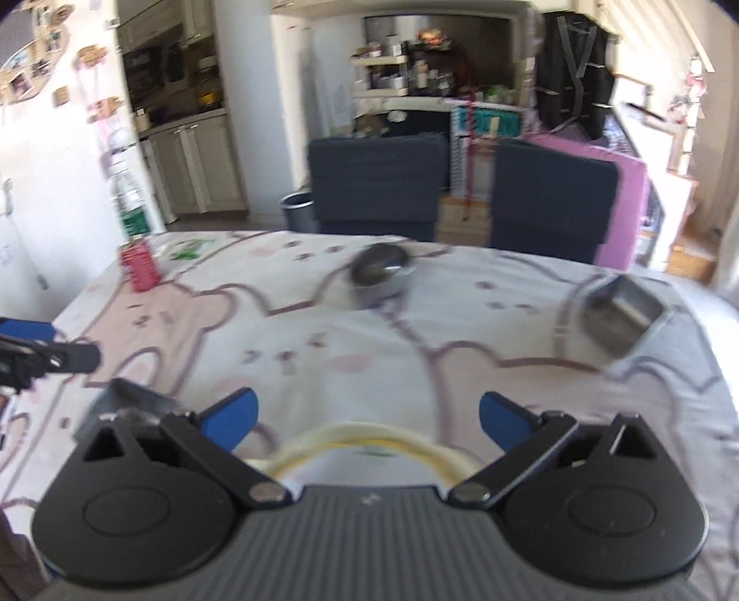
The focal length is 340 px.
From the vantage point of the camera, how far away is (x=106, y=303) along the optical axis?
1.705 feet

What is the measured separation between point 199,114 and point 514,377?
2.579 meters

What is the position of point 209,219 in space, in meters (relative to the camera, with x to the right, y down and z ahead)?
(-1.340, -0.781, 2.579)

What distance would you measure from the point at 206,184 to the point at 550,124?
242.7 cm

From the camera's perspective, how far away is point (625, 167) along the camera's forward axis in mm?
1283

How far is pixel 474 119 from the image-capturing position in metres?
1.600

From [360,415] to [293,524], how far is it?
29.7 cm

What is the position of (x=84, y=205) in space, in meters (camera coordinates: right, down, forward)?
(-0.979, -0.370, 0.828)

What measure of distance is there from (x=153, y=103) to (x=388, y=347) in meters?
3.477

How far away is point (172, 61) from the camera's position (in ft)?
6.683

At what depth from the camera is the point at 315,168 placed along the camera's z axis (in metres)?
0.904

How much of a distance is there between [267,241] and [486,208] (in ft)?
5.397

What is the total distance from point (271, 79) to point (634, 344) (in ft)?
7.183

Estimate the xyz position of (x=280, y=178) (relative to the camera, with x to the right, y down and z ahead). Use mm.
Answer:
(-604, -911, 2149)

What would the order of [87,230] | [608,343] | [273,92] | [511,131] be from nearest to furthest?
1. [608,343]
2. [87,230]
3. [511,131]
4. [273,92]

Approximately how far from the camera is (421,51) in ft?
5.025

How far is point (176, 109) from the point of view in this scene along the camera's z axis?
232.4 cm

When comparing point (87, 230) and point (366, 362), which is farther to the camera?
point (87, 230)

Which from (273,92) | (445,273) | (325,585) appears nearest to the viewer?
(325,585)

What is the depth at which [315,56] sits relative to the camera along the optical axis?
6.342 ft

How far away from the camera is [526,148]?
0.780m

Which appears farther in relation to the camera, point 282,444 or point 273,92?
point 273,92
